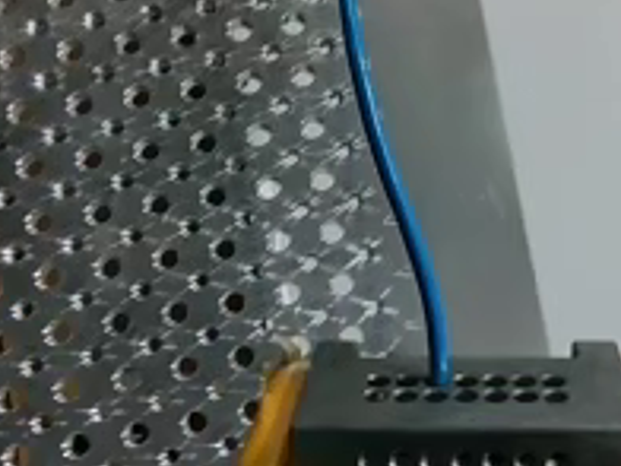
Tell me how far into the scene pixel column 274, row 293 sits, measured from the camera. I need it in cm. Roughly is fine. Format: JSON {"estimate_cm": 35}
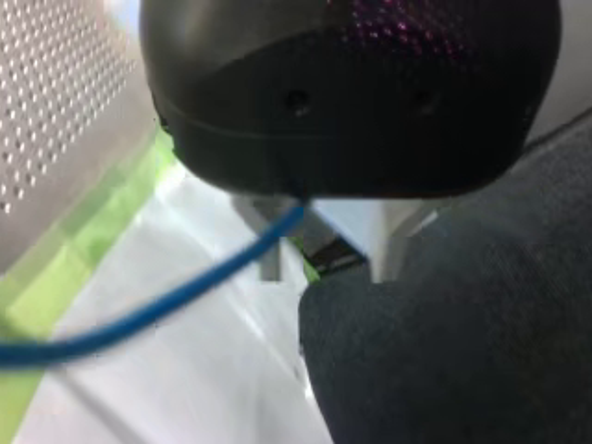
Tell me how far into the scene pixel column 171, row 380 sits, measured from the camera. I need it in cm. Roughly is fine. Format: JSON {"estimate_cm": 41}
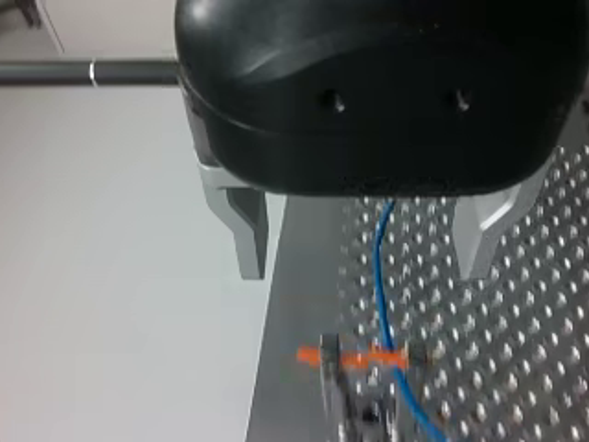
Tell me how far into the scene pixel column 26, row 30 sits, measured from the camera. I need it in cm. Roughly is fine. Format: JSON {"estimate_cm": 206}
